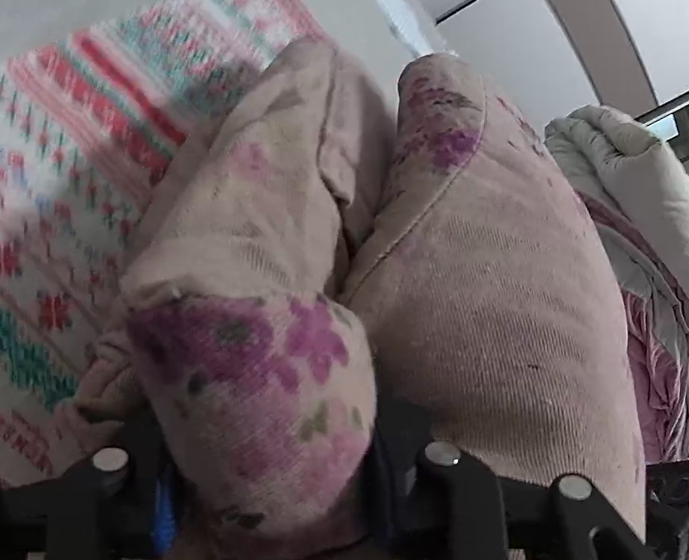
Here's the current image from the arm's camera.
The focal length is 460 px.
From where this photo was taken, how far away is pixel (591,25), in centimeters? 168.4 cm
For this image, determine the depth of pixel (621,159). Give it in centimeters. 65.6 cm
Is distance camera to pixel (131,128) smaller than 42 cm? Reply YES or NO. YES
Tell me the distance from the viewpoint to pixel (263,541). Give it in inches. 3.0 in
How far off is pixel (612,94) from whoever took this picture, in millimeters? 1862 mm
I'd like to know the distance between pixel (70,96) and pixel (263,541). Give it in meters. 0.219 m
